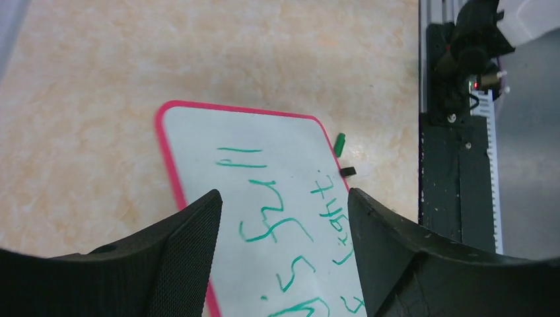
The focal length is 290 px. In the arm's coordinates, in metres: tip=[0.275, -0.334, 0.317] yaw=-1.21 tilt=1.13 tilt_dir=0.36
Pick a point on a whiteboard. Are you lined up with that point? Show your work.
Whiteboard: at (253, 153)
Spot straight below the gripper: (283, 214)
Error right in the picture ≈ -0.031 m
Error up in the picture ≈ 0.061 m
Picture right, in the arm's axes = (cos(yaw), sin(yaw)) = (cos(-1.21), sin(-1.21)) = (0.353, -0.936)
Picture up, in the arm's axes = (-sin(yaw), cos(yaw)) = (0.936, 0.353)
Move = error right × picture right + error up × picture up = -0.031 × (0.353, -0.936) + 0.061 × (0.936, 0.353) = (0.046, 0.051) m
Target = tip + move = (0.275, -0.334) + (0.046, 0.051) = (0.321, -0.283) m
Length of the move = √(0.046² + 0.051²) = 0.069 m
Lined up (within 0.02 m)? 0.069 ≥ 0.02, so no
